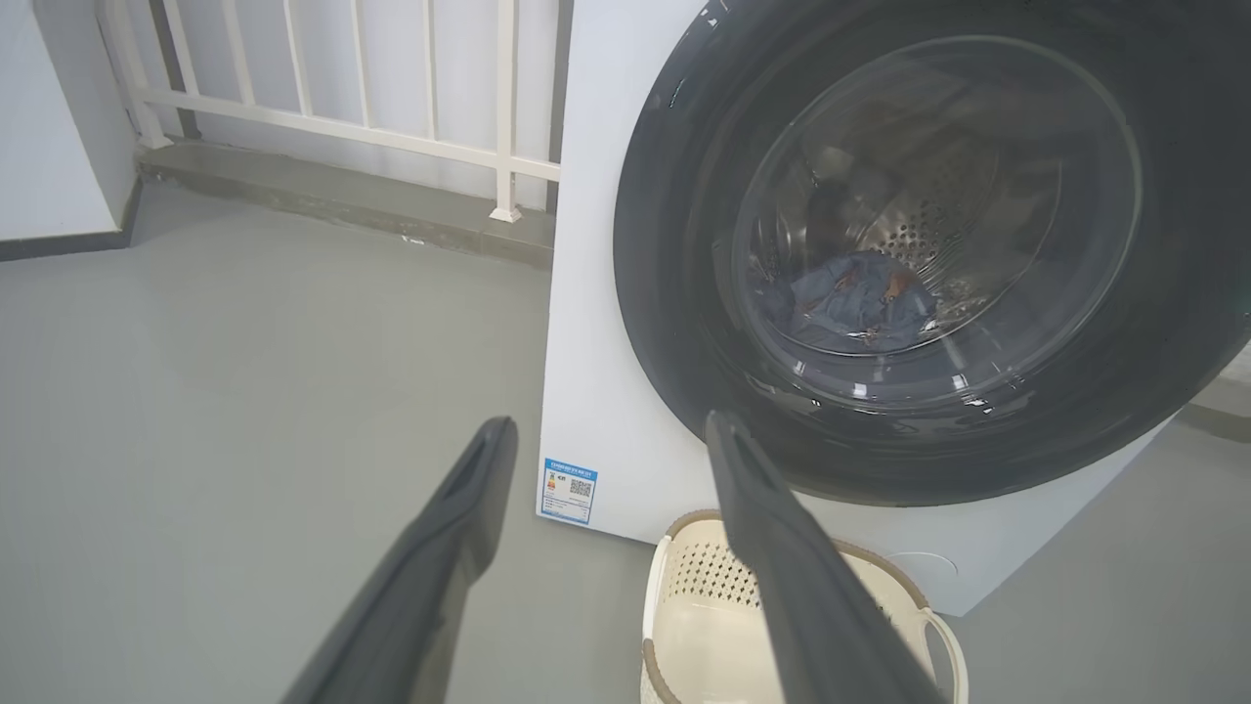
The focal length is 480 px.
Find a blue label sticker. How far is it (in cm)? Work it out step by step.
Position in the image: (571, 480)
Endpoints: (543, 486), (593, 497)
Span in pixels = √((593 − 543)² + (497 − 486)²) = 51 px
Real span ≈ 6.3 cm
Distance from the camera = focal length × real span ÷ span in pixels = 480 × 6.3 ÷ 51 = 59.3 cm
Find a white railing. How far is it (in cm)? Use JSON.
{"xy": [510, 164], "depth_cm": 107.2}
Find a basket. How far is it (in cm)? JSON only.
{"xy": [706, 632], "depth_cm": 52.6}
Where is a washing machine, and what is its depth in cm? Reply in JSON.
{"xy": [953, 329], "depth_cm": 45.5}
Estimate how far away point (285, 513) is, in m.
0.56
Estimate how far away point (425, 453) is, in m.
0.68
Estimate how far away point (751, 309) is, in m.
0.43
